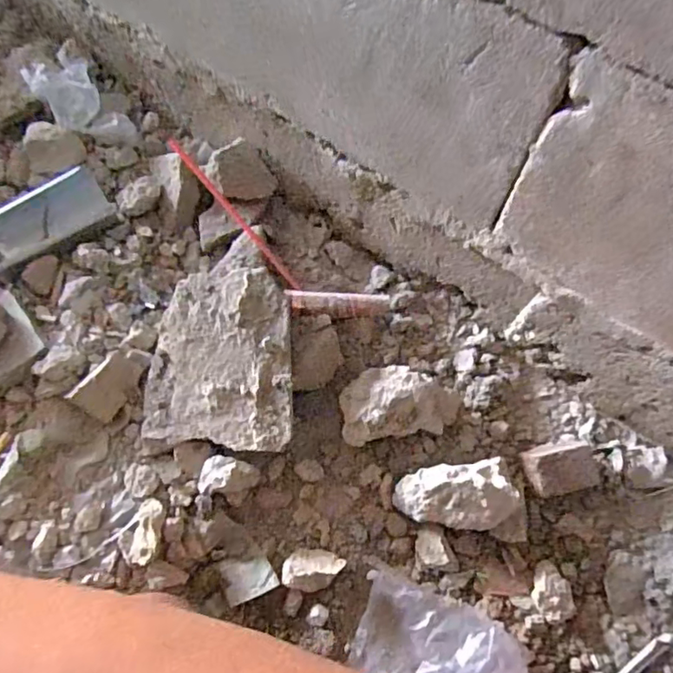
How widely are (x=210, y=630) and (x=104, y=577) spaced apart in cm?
46.0

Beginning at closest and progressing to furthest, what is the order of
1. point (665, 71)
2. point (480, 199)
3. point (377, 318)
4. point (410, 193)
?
point (665, 71), point (480, 199), point (410, 193), point (377, 318)

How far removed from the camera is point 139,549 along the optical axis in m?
0.523

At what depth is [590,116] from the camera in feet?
1.240

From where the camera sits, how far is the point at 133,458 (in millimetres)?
574

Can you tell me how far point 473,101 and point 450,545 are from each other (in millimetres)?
407

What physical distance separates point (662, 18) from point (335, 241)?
0.415 meters

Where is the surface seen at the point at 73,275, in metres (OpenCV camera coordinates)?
(-0.303, -0.070, 0.641)

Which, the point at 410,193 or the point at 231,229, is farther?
the point at 231,229

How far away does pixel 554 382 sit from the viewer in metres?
0.637

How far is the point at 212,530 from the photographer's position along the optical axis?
21.71 inches

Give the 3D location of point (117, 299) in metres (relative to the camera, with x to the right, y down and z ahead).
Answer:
(-0.248, -0.041, 0.632)

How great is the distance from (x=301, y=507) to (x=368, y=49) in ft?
1.391

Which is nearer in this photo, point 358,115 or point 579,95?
point 579,95

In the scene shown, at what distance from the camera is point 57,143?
68.5cm

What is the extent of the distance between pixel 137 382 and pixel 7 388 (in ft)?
0.447

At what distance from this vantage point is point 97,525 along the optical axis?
55.2cm

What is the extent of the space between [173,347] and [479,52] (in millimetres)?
385

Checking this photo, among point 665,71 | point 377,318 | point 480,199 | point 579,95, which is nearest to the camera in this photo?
point 665,71

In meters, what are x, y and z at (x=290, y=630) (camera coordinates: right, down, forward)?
(-0.045, 0.282, 0.531)

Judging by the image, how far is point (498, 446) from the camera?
623mm

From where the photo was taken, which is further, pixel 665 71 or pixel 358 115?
pixel 358 115

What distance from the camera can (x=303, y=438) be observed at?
59.4 cm
